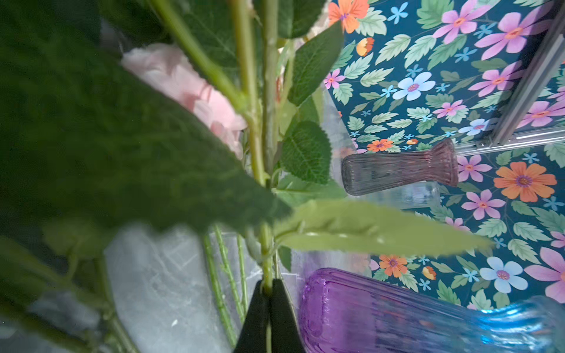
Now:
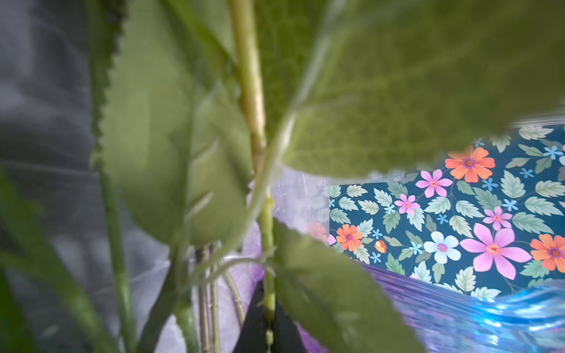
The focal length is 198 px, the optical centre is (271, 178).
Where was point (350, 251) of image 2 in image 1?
[396, 278]
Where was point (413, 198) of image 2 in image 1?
[460, 220]
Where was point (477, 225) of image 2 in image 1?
[543, 249]
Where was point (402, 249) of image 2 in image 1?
[454, 276]
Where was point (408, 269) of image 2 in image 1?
[464, 298]
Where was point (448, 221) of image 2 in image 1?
[505, 245]
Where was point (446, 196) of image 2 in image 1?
[500, 218]
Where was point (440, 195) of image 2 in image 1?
[492, 217]
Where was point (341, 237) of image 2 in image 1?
[384, 263]
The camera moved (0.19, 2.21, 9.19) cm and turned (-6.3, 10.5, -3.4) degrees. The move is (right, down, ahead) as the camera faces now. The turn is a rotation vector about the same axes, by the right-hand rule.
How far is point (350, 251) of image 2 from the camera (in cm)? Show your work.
In image 1: (396, 278)
Lens distortion: small, but non-square pixels can throw off triangulation
Estimated depth ~ 71.0 cm
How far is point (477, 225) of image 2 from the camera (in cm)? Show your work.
In image 1: (543, 249)
Lens distortion: small
With the camera's turn undone = (543, 249) rotated by (6.3, -10.5, 3.4) degrees = (450, 226)
Shift in x = 450 - 477 = -27 px
Pixels from centre = 450 - 271 = 179 px
Depth = (focal length * move right - pixels from centre * move ahead) / shift = (198 * 0.19 - 179 * 9.19) / (-27) = (37.62 - 1645.01) / (-27) = -1607.39 / (-27) = 59.5 cm
